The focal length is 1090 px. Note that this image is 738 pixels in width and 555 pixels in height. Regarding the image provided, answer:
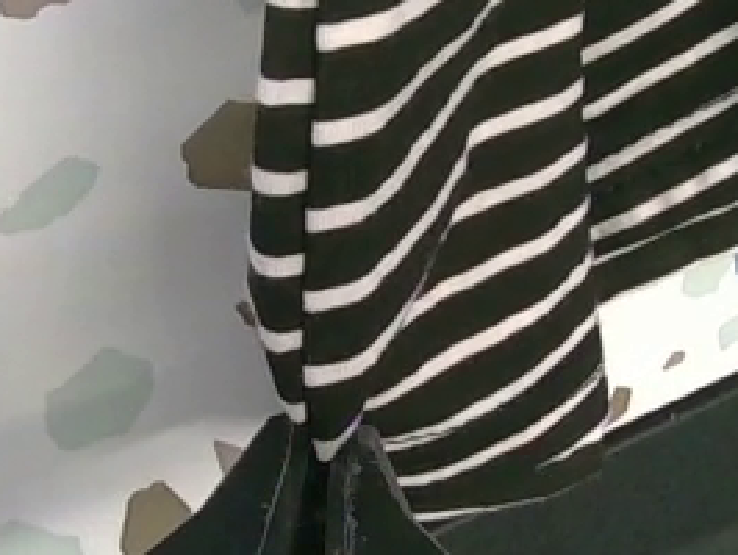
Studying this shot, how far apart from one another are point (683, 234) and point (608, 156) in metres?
0.024

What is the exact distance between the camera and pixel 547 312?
0.584 ft

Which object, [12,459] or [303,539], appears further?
[12,459]

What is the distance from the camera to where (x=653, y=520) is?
0.732ft

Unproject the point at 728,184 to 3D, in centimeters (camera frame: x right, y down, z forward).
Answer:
(6.4, -1.6, 19.1)

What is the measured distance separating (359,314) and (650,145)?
66 mm

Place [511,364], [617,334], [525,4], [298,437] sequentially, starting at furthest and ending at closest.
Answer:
[617,334] > [511,364] > [525,4] > [298,437]

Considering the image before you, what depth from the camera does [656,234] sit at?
19.3cm

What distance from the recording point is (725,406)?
220mm

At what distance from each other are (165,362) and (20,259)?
1.14 inches

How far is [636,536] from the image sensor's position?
0.223 meters

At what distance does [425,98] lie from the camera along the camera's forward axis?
0.146 metres

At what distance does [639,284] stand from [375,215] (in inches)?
2.91

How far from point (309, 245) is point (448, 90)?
0.030 m

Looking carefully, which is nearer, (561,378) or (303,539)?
(303,539)

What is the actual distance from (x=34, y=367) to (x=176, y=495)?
0.035 meters

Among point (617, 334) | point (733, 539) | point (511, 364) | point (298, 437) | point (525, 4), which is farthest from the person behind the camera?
point (733, 539)

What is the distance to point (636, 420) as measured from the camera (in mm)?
216

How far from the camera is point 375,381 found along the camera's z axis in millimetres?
170

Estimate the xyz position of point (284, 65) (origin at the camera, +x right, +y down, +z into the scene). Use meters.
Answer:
(-0.010, -0.026, 0.134)

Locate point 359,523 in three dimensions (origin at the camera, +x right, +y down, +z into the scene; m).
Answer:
(-0.001, 0.023, 0.103)

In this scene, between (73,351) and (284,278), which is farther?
(73,351)

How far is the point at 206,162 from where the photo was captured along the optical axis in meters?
0.168
